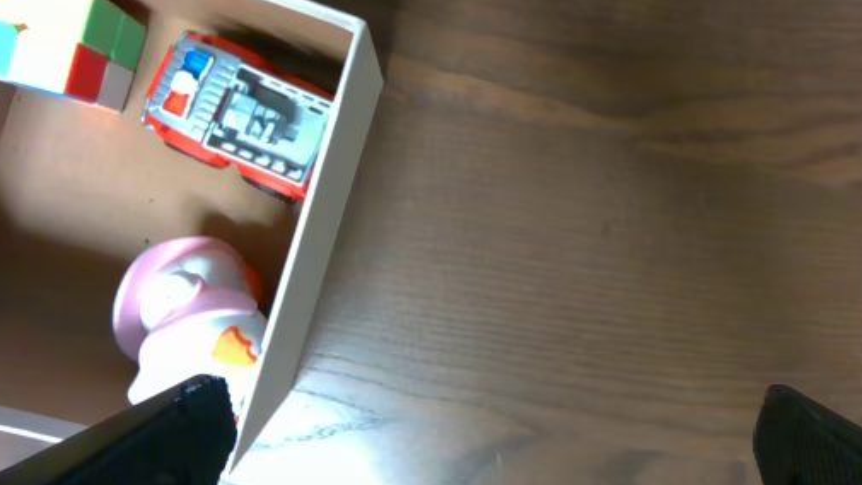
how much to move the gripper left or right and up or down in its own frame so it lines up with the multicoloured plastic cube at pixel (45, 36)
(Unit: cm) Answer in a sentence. To center the multicoloured plastic cube at pixel (45, 36) on the tool axis, the gripper moves 19.7 centimeters to the left and 4.5 centimeters up.
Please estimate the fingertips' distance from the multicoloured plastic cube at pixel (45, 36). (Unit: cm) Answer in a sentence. The multicoloured plastic cube at pixel (45, 36) sits 27.1 centimeters from the gripper's fingertips.
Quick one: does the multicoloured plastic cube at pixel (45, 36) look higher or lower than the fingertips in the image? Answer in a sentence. In the image, the multicoloured plastic cube at pixel (45, 36) appears higher than the fingertips.
